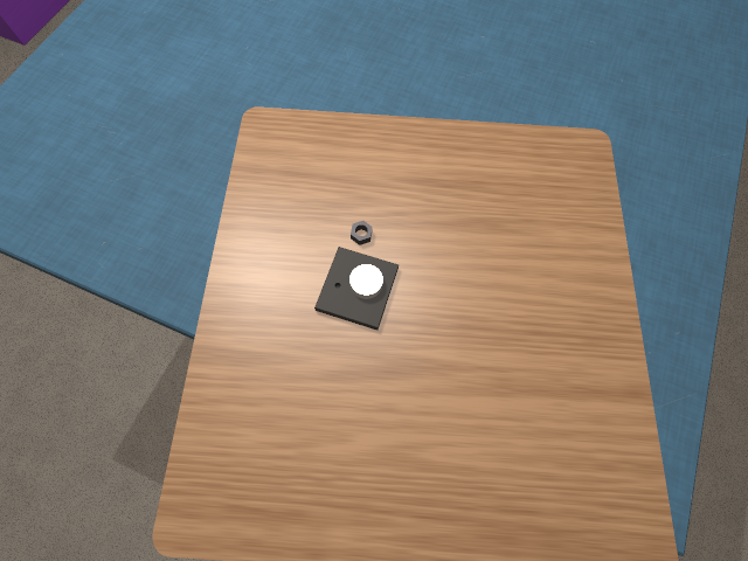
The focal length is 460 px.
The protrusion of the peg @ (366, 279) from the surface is 1.0 cm.
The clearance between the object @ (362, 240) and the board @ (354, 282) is 1.1 cm.
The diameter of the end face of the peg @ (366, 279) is 3.0 cm.
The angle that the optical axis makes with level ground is 68°.
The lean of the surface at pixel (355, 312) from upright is 89°.
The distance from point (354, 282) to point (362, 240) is 4.8 cm.
